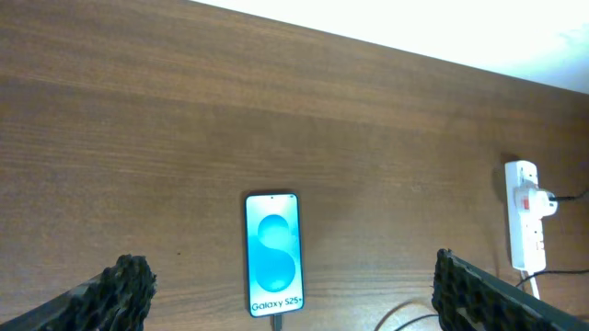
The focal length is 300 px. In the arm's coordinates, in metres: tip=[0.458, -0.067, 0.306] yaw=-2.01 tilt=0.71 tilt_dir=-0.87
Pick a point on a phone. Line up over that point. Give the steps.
Phone: at (272, 229)
Where the gripper would land: (211, 232)
Offset right in the picture ≈ 0.081 m
Offset up in the picture ≈ 0.004 m
Picture right, in the arm's axes = (cos(yaw), sin(yaw)) = (cos(-2.01), sin(-2.01)) = (-0.425, -0.905)
Picture up, in the arm's axes = (-sin(yaw), cos(yaw)) = (0.905, -0.425)
Move = offset right × picture right + offset up × picture up = 0.081 × (-0.425, -0.905) + 0.004 × (0.905, -0.425) = (-0.031, -0.075) m
New position = tip + move = (0.458, -0.067) + (-0.031, -0.075) = (0.427, -0.142) m
Length of the move = √((-0.031)² + (-0.075)²) = 0.081 m
Lined up to begin with (within 0.02 m)? 0.081 ≥ 0.02, so no
